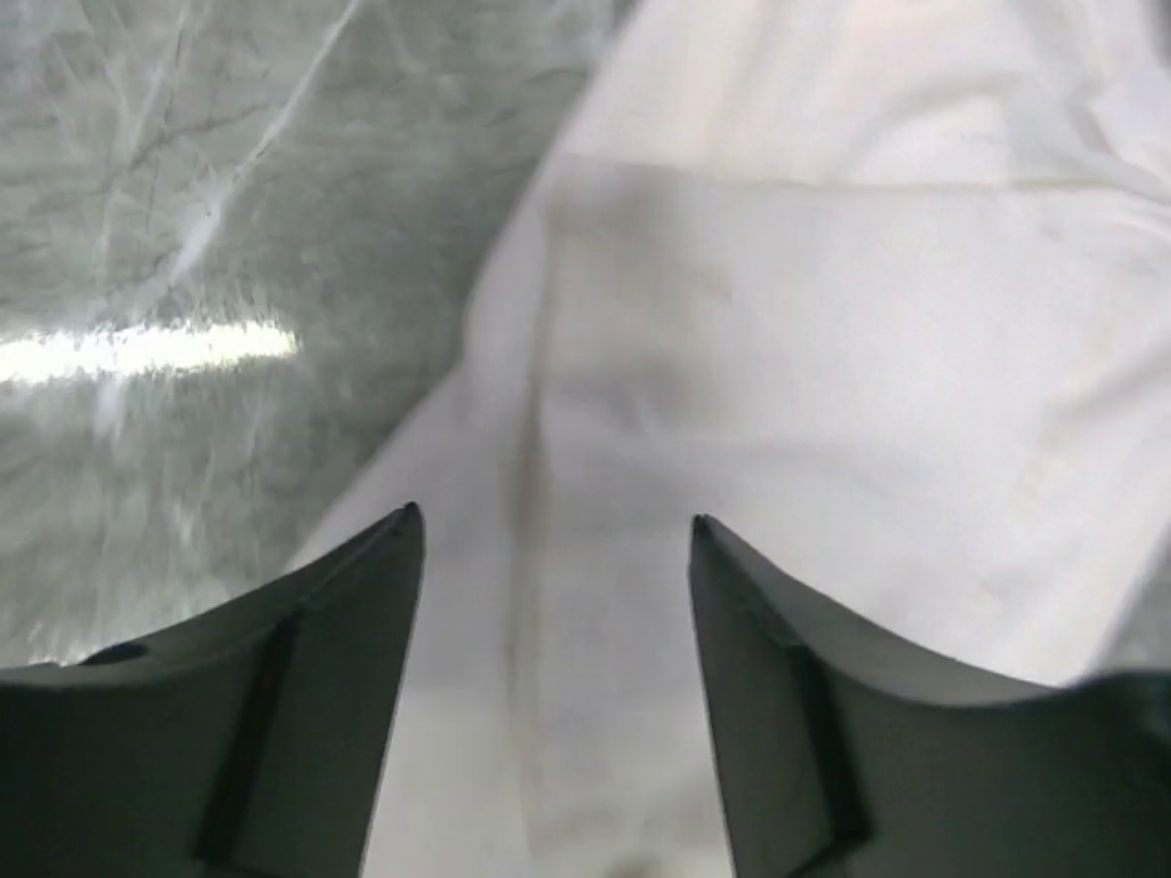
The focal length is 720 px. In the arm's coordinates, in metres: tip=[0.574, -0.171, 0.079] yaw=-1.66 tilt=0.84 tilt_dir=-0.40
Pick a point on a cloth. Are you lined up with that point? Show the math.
Cloth: at (824, 288)
Going straight down, the gripper lands at: (505, 493)
Gap right in the image: about 0.096 m
Gap up in the image: about 0.059 m
Image right, in the arm's axes = (cos(yaw), sin(yaw)) = (cos(-1.66), sin(-1.66)) = (-0.089, -0.996)
Image up, in the arm's axes = (-sin(yaw), cos(yaw)) = (0.996, -0.089)
Move = gap right * image right + gap up * image up = 0.096 * (-0.089, -0.996) + 0.059 * (0.996, -0.089) = (0.050, -0.101) m
New position = tip + move = (0.574, -0.171) + (0.050, -0.101) = (0.624, -0.272) m
Distance to move = sqrt(0.050^2 + (-0.101)^2) = 0.113 m
Lined up (within 0.02 m)? 0.113 >= 0.02, so no
